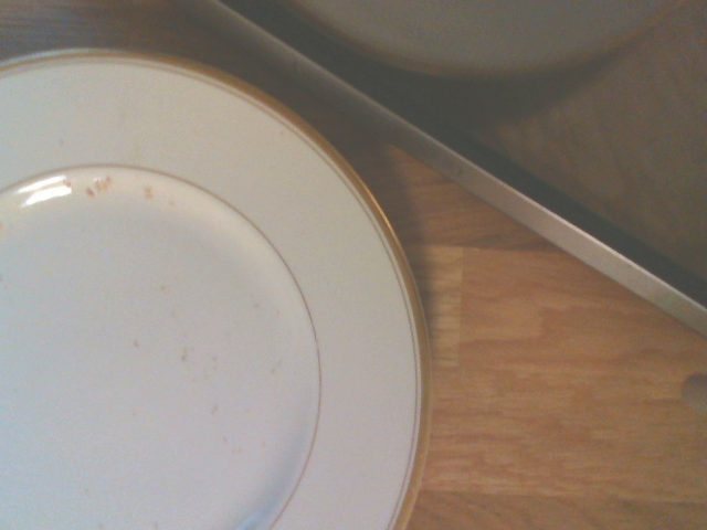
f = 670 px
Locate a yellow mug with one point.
Not in this picture
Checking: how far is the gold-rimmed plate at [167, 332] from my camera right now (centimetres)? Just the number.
27.0
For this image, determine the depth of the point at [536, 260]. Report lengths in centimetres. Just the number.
29.1
